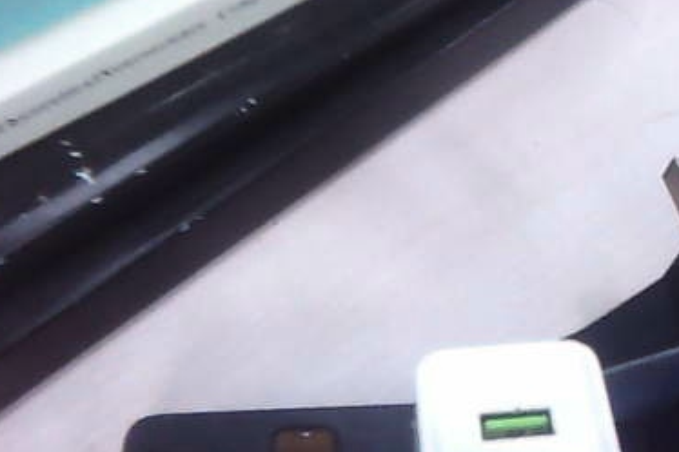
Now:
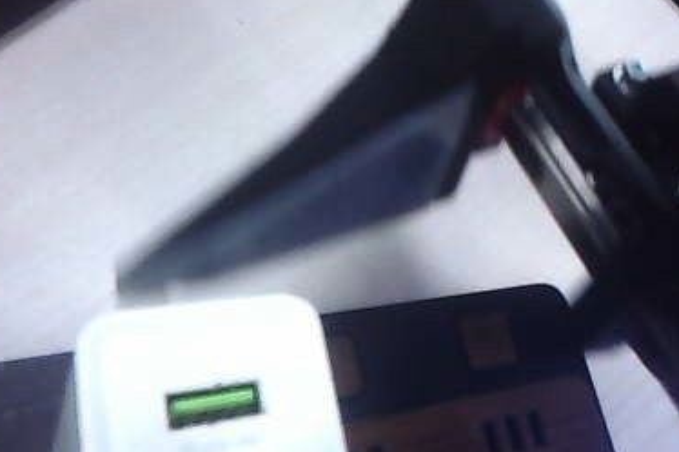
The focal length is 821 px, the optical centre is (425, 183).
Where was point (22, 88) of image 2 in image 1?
[375, 192]
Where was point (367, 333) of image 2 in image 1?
[655, 418]
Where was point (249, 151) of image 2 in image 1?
[542, 252]
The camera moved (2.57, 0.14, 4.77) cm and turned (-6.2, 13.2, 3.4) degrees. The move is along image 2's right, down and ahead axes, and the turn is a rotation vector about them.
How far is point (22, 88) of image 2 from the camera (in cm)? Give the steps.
In image 1: (375, 192)
Lens distortion: small
Corrected for the turn = (375, 192) rotated by (6.2, -13.2, -3.4) degrees = (176, 110)
Disparity in x = 176 - 22 = 154 px
Pixels from centre = 176 - 425 = -249 px
Depth = (focal length * move right - pixels from centre * move ahead) / disparity = (821 * 2.57 - (-249) * 4.77) / 154 = (2109.97 - (-1187.73)) / 154 = 3297.7 / 154 = 21.4 cm
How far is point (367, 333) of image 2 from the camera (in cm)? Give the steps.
In image 1: (655, 418)
Lens distortion: small
Corrected for the turn = (655, 418) rotated by (6.2, -13.2, -3.4) degrees = (467, 310)
Disparity in x = 467 - 367 = 100 px
Pixels from centre = 467 - 425 = 42 px
Depth = (focal length * move right - pixels from centre * move ahead) / disparity = (821 * 2.57 - 42 * 4.77) / 100 = (2109.97 - 200.34) / 100 = 1909.63 / 100 = 19.1 cm
